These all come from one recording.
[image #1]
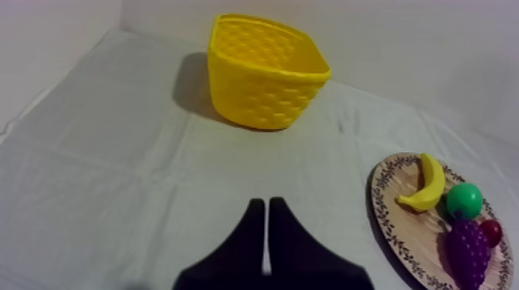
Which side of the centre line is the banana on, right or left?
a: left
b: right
b
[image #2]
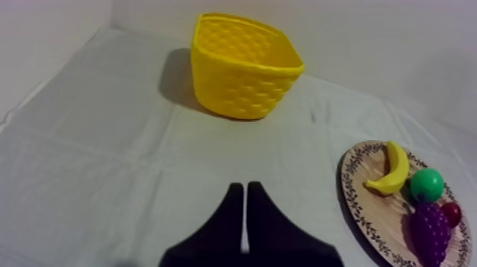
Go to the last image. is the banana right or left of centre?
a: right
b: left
a
